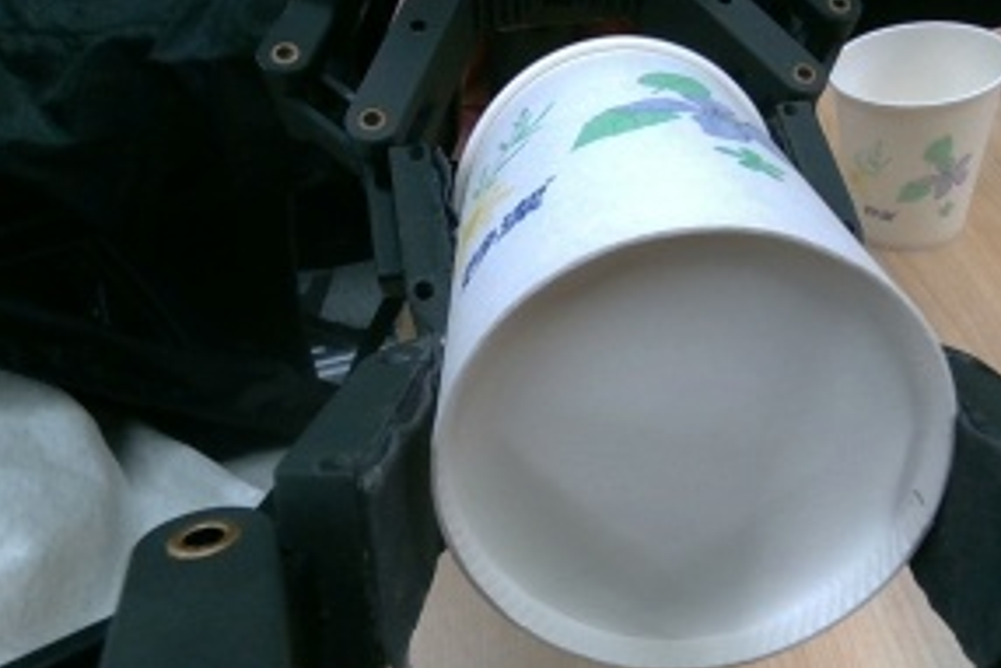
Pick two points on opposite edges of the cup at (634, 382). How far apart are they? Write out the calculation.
Physical size ≈ 5.7 cm
Edges: (444, 534), (838, 221)
Size in the image = √((838 - 444)² + (534 - 221)²) = 503 px
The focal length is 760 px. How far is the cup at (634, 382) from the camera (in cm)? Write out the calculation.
Distance = focal length × physical size / size in the image = 760 × 5.7 / 503 = 8.6 cm
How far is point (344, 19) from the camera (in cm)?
15.0
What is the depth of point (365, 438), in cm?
7.3
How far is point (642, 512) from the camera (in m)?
0.098
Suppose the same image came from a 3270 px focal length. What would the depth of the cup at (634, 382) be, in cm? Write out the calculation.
Distance = focal length × physical size / size in the image = 3270 × 5.7 / 503 = 37.1 cm
